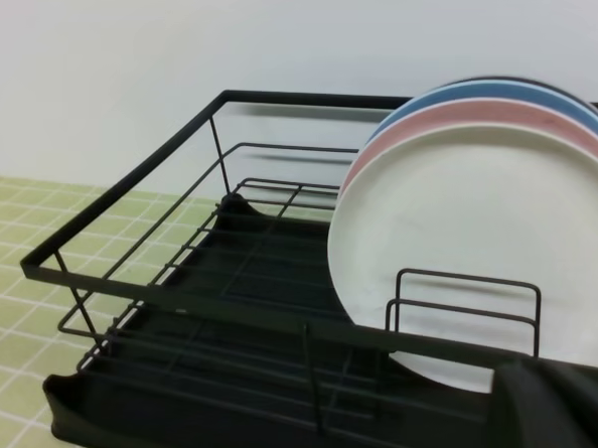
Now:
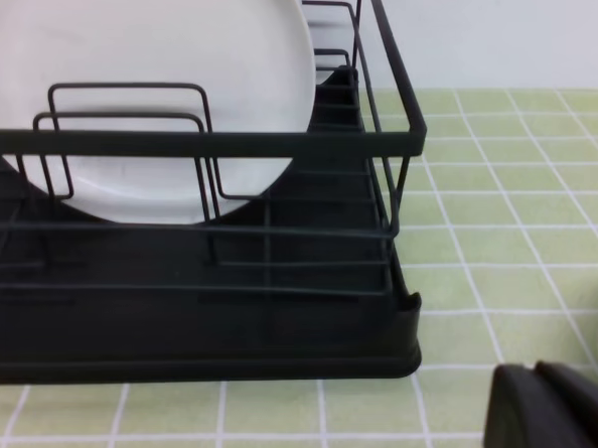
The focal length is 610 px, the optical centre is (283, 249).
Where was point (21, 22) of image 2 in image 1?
[385, 218]
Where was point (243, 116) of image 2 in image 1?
[570, 308]
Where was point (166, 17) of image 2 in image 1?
[510, 222]
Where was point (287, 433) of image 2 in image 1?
out of view
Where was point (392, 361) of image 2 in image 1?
out of view
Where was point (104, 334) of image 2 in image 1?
out of view
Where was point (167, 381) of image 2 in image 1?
out of view
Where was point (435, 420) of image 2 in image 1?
out of view
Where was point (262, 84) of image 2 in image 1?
[595, 283]
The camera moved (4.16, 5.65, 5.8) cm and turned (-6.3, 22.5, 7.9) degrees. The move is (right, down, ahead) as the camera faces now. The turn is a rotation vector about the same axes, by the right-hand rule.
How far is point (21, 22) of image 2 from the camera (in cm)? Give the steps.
In image 1: (385, 218)
Lens distortion: small
Without the rotation = (385, 218) rotated by (6.3, -22.5, -7.9) degrees = (132, 151)
Parallax in y = 151 − 22 = 129 px
Pixels from centre = 151 − 249 = -98 px
Depth = (focal length × move down − pixels from centre × move ahead) ÷ parallax = (610 × 5.65 − (-98) × 5.8) ÷ 129 = (3446.5 − (-568.4)) ÷ 129 = 4014.9 ÷ 129 = 31.1 cm
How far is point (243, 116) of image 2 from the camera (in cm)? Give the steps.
In image 1: (570, 308)
Lens distortion: small
Without the rotation = (570, 308) rotated by (6.3, -22.5, -7.9) degrees = (312, 217)
Parallax in y = 217 − 116 = 101 px
Pixels from centre = 217 − 249 = -32 px
Depth = (focal length × move down − pixels from centre × move ahead) ÷ parallax = (610 × 5.65 − (-32) × 5.8) ÷ 101 = (3446.5 − (-185.6)) ÷ 101 = 3632.1 ÷ 101 = 36.0 cm
